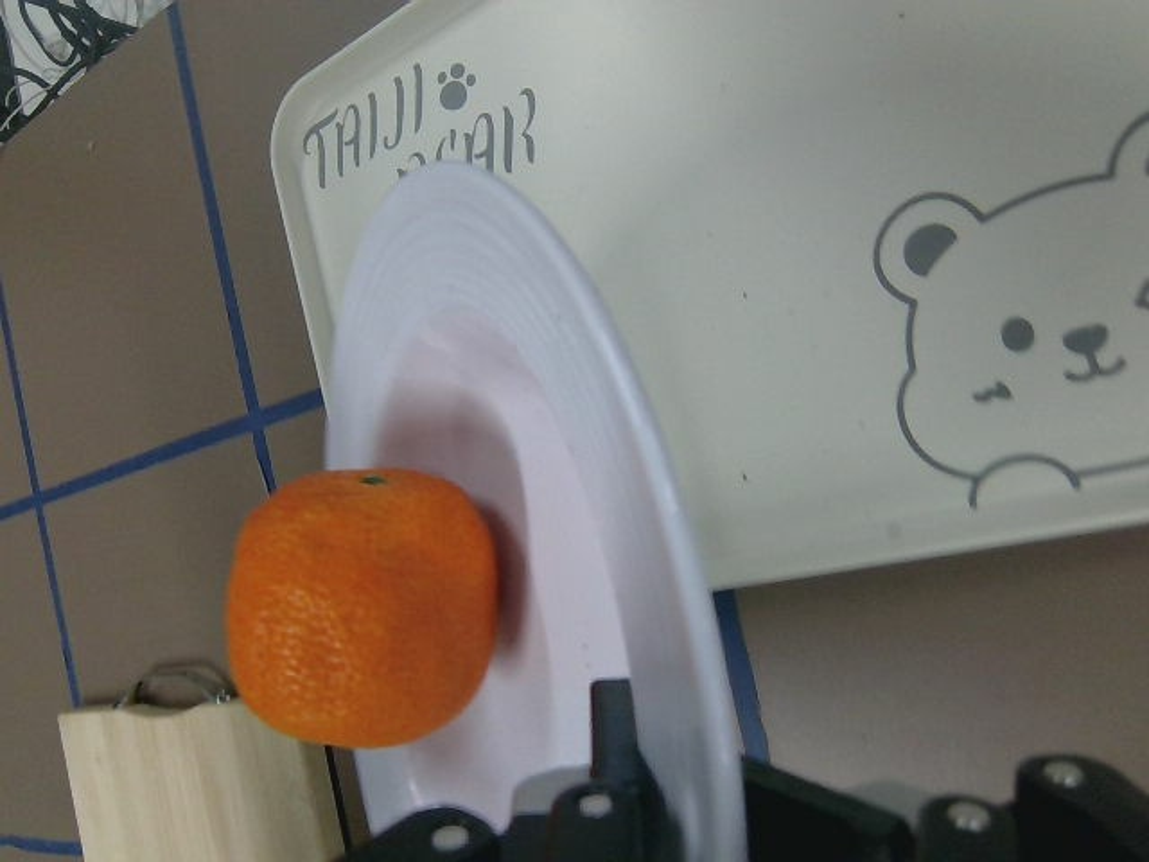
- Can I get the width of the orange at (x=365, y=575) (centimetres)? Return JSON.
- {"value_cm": 6.5}
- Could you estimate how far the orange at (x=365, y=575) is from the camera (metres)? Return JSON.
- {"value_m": 0.192}
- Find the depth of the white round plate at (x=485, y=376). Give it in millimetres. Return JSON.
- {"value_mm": 197}
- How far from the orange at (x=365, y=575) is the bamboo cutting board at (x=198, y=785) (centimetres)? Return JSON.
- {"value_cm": 37.0}
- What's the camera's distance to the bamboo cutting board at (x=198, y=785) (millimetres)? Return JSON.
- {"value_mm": 472}
